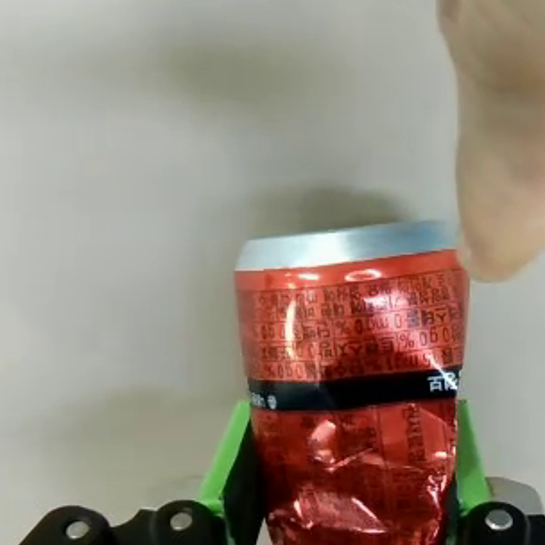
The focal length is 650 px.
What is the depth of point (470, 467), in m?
0.126
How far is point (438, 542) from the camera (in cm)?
12.2
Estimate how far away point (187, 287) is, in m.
0.158
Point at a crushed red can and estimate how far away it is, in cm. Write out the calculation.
Position in the image: (352, 314)
Edges: (261, 456), (454, 439)
Apparent size = sqrt((454 - 261)^2 + (456 - 439)^2) = 194 px
Actual size: about 3.8 cm
Depth = focal length * actual size / apparent size = 650 * 3.8 / 194 = 12.7 cm
